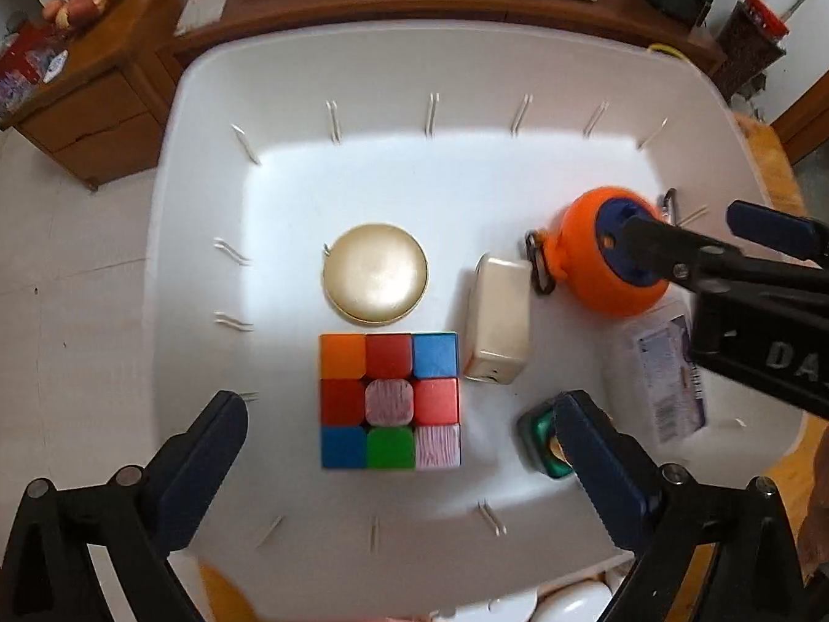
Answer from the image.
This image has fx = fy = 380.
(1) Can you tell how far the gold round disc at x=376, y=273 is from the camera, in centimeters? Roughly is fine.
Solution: Approx. 19 cm.
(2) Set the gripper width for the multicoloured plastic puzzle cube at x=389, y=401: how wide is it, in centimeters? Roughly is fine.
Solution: Approx. 5 cm.
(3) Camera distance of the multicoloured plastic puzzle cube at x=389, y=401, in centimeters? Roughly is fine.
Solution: Approx. 14 cm.
